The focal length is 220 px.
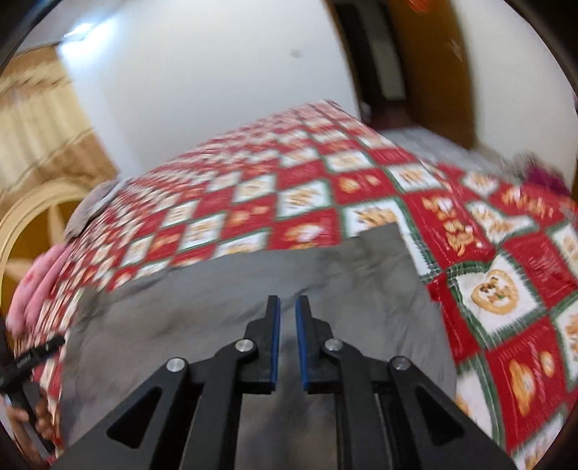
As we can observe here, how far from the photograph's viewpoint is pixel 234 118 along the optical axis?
1.797 m

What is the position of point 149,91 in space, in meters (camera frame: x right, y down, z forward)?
(-1.298, -1.511, 1.462)

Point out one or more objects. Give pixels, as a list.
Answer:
- garment (235,282)
- cover (488,271)

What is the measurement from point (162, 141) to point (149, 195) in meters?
1.570

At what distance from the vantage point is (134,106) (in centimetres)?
152.4

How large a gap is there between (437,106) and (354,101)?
0.856m

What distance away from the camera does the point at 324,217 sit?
0.300 m

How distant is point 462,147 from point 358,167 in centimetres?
194.5

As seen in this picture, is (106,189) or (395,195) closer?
(395,195)

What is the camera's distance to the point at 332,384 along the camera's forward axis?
66mm

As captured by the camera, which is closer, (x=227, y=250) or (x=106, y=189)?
(x=227, y=250)

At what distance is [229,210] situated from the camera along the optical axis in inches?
16.12

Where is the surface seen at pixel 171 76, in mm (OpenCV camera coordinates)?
(-1043, -1588, 1407)

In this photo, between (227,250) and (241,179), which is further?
(241,179)

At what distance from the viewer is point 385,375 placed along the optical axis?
0.064 m

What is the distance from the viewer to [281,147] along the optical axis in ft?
1.917

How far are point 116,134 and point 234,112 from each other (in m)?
1.290

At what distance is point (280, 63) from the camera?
1461 millimetres
